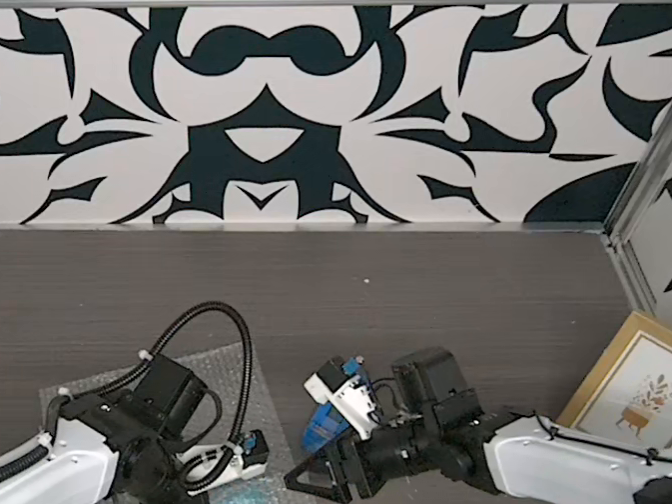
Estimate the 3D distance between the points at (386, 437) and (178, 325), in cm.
25.5
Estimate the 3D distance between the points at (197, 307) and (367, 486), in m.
0.256
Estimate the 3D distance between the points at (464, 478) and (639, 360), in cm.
36.8
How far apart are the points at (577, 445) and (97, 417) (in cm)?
39.1
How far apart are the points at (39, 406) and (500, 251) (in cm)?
77.2
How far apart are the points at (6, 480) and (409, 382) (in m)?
0.419
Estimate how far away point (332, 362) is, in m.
0.823
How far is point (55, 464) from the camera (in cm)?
56.7
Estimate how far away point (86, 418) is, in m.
0.635
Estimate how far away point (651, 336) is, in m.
0.902
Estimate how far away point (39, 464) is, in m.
0.556
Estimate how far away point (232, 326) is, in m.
0.772
